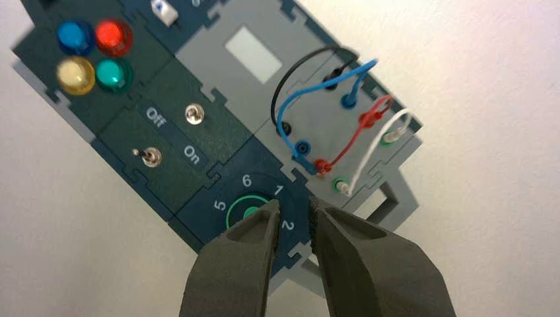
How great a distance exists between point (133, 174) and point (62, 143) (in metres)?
0.163

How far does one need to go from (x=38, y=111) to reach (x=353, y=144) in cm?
37.0

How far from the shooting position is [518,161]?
1.063 ft

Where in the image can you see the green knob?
(247, 212)

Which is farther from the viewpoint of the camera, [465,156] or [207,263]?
[465,156]

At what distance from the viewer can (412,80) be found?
1.072 feet

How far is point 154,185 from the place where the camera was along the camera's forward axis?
247 mm

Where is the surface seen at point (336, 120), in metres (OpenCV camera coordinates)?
(0.050, -0.032, 0.244)

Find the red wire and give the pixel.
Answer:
(350, 141)

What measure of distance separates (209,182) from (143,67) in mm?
118

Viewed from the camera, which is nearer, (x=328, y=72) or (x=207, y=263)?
(x=207, y=263)

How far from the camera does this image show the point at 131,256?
0.336 meters

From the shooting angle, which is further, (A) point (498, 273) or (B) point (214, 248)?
(A) point (498, 273)

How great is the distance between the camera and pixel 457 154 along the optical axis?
32.6 centimetres

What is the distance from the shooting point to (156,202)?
0.247m

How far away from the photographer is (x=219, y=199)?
0.246 meters

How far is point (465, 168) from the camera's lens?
1.068ft

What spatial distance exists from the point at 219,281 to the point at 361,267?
3.7cm

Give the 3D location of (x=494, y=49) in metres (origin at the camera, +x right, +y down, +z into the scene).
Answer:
(0.252, -0.126, 0.324)
